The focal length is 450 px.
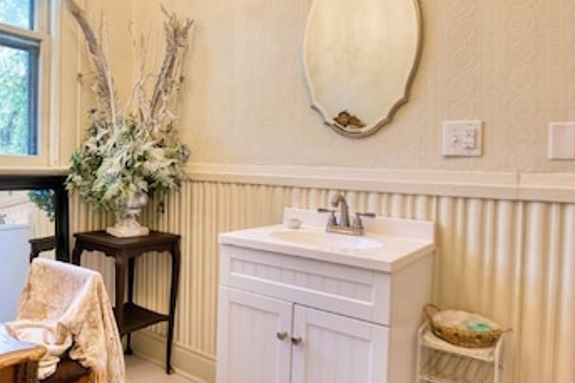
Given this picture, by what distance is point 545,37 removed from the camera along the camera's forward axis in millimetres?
1683

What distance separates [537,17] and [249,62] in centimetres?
125

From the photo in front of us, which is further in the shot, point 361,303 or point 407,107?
point 407,107

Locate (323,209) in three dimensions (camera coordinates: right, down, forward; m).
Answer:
(0.15, 0.08, 2.14)

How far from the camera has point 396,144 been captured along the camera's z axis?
1.97 metres

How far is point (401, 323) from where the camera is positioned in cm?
158

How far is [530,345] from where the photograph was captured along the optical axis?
177cm

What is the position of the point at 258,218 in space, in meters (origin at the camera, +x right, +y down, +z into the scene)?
(-0.16, 0.13, 2.35)

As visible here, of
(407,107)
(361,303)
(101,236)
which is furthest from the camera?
(101,236)

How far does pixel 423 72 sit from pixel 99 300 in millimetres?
1529

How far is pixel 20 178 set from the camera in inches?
90.5

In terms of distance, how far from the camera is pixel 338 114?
2.07 metres

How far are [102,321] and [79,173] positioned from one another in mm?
1143

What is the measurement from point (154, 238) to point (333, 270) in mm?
1323

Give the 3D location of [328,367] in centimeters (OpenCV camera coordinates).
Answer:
(13, 58, 158)

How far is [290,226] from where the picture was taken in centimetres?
211

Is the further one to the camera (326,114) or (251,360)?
(326,114)

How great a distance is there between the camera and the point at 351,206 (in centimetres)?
207

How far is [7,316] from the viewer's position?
232 cm

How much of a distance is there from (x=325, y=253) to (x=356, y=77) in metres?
0.86

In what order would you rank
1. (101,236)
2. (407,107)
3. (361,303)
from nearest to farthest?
(361,303)
(407,107)
(101,236)

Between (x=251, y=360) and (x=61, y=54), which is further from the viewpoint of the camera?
(x=61, y=54)

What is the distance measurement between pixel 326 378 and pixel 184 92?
5.74ft
